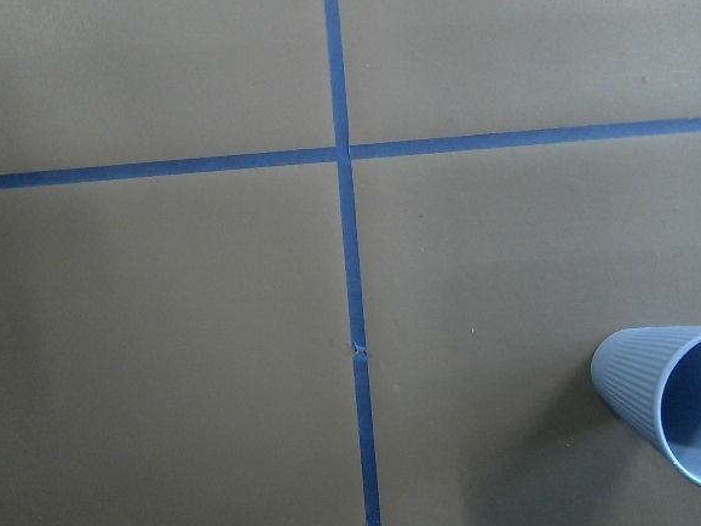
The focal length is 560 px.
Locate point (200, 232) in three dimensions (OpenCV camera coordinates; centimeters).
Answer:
(-10.1, -2.1, 37.6)

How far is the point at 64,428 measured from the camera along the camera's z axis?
37.1 cm

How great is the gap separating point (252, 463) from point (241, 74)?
10.24 inches

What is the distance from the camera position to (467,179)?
378mm

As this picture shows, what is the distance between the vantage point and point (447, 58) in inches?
14.99

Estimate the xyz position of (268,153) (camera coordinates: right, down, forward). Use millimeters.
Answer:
(-55, -73, 378)

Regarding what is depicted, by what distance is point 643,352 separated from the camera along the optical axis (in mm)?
308

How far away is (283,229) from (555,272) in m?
0.183

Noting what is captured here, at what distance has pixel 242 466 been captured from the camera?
14.61 inches

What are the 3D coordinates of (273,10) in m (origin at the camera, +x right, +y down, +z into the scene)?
(-0.052, -0.169, 0.381)

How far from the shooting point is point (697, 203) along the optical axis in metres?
0.378

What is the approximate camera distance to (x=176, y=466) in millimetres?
371

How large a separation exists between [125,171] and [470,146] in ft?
0.760

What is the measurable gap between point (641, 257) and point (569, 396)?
10.4cm

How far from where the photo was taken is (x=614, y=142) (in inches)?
14.93

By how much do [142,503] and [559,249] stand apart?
0.326 meters

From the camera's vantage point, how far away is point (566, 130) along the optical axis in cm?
38.0

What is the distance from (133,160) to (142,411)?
16.8cm
